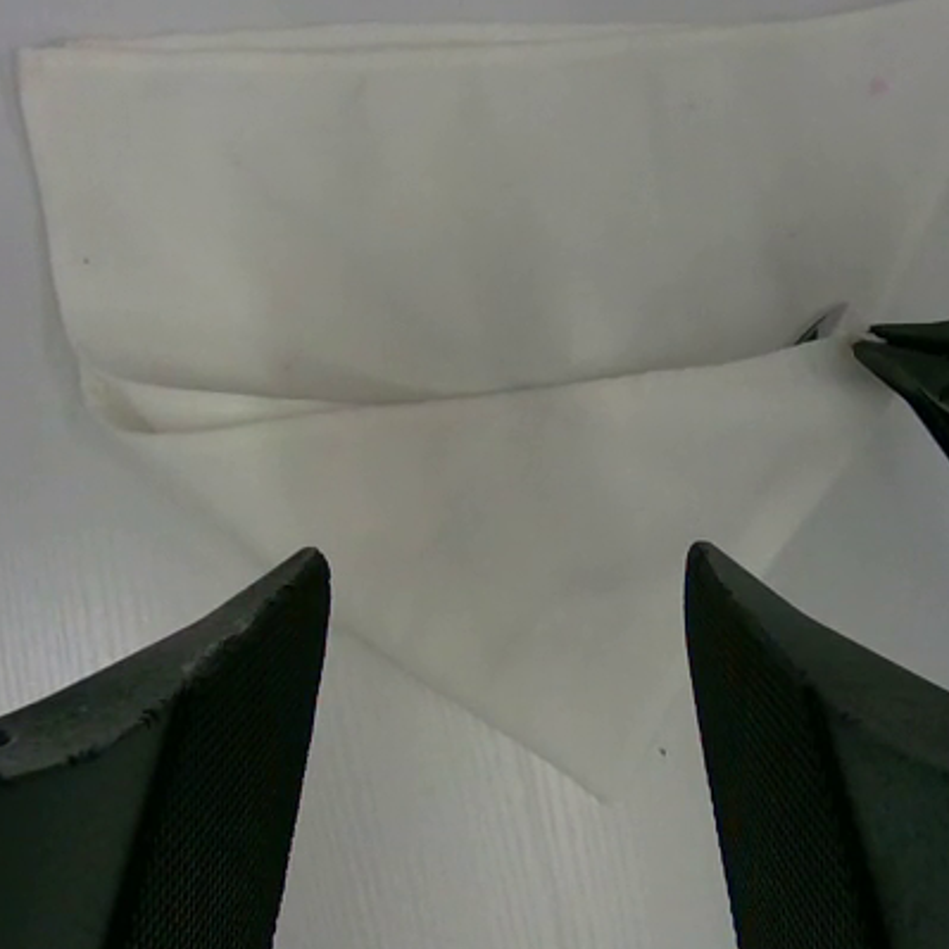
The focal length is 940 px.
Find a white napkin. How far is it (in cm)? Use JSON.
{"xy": [434, 296], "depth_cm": 37.5}
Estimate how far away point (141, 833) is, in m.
0.074
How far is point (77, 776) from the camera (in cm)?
6.4
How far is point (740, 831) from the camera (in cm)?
11.3
